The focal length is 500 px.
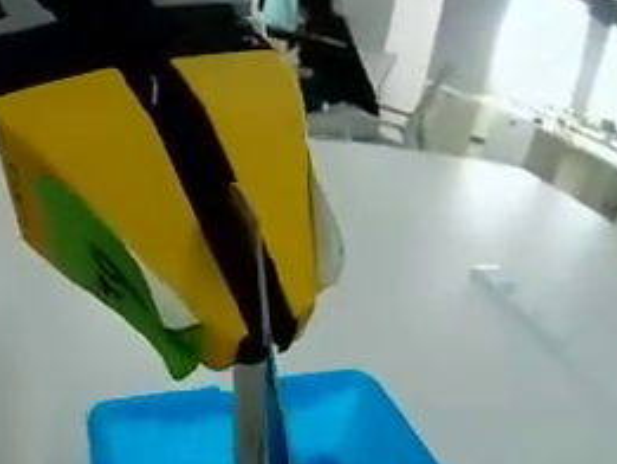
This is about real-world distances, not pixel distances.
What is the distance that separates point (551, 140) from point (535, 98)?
5.211ft

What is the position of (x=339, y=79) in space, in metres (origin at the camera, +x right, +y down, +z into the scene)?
(0.146, -0.718, 2.265)

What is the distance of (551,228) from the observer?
2.368 ft

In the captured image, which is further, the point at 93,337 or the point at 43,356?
the point at 93,337

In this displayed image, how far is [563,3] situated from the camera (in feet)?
13.544

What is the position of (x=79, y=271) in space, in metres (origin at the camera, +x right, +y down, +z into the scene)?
(-0.035, 0.005, 0.072)

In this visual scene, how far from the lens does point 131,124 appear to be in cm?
7.0

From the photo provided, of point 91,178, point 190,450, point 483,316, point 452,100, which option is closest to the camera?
point 91,178

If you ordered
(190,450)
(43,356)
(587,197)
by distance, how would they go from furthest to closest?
(587,197)
(43,356)
(190,450)

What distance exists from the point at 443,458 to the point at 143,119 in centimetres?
23.9

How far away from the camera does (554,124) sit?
297.1 cm

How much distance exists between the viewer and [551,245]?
0.642 metres

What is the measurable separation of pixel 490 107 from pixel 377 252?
3.369 meters

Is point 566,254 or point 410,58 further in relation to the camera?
point 410,58

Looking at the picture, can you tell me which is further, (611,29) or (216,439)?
(611,29)

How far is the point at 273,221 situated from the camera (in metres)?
0.070

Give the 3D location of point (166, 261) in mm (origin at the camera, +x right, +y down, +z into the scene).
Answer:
(-18, 3, 62)

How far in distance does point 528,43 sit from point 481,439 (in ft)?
15.442

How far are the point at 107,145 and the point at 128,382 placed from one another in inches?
8.41

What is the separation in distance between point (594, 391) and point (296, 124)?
1.193 ft

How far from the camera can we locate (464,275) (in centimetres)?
46.7

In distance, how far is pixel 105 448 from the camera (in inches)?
6.04

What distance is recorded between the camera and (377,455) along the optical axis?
19.4 cm
